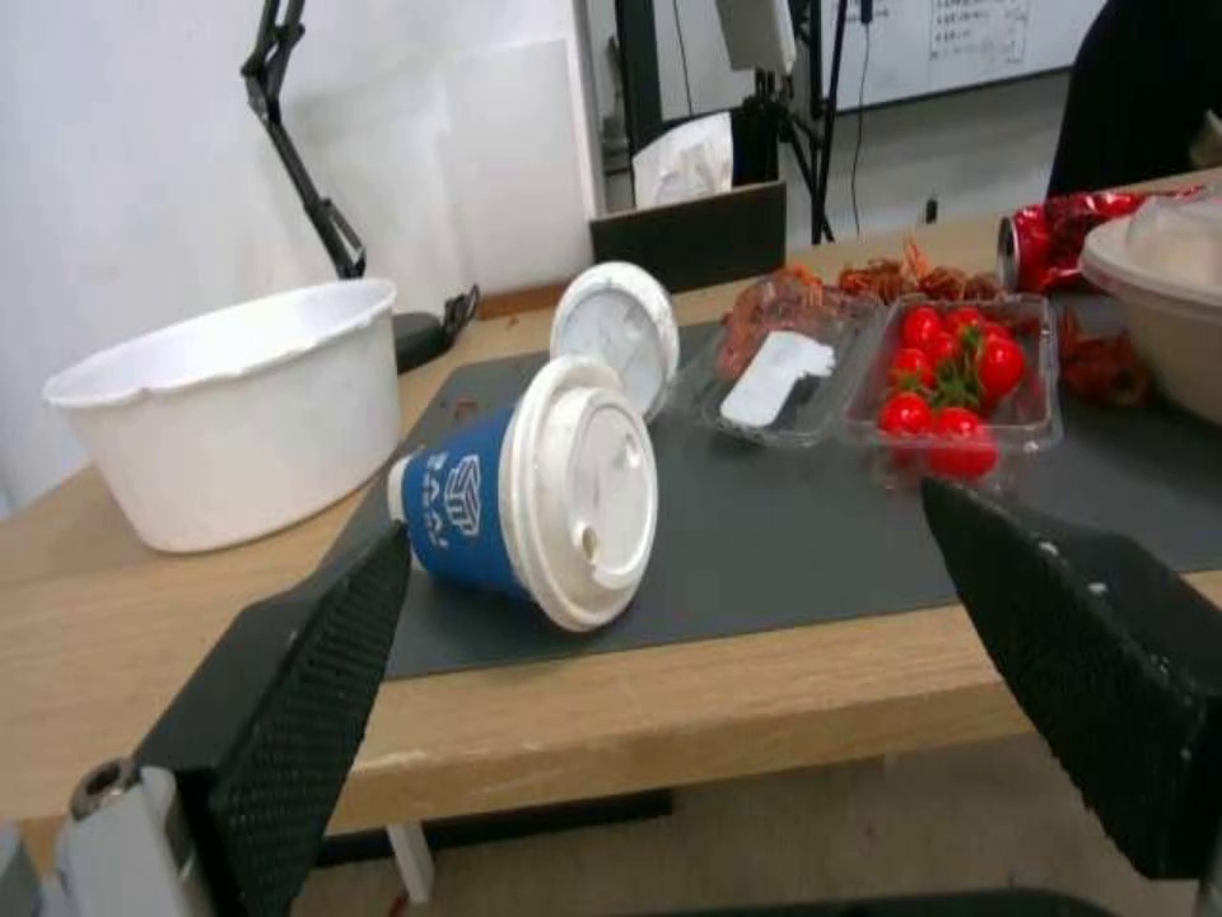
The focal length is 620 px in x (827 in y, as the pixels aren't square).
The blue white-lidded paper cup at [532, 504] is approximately 11.2 centimeters in width.
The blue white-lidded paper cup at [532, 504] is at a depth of 24.4 centimeters.
